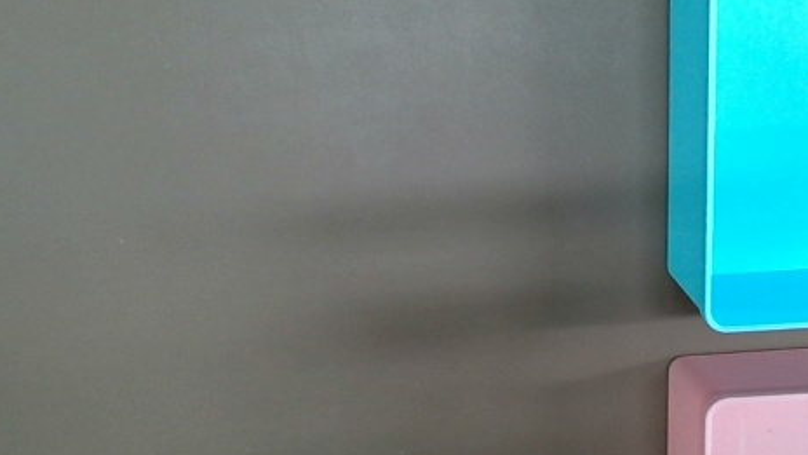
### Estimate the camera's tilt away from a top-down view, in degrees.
10°

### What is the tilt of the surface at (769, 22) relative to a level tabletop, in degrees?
0°

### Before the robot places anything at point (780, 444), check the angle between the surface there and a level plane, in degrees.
0°

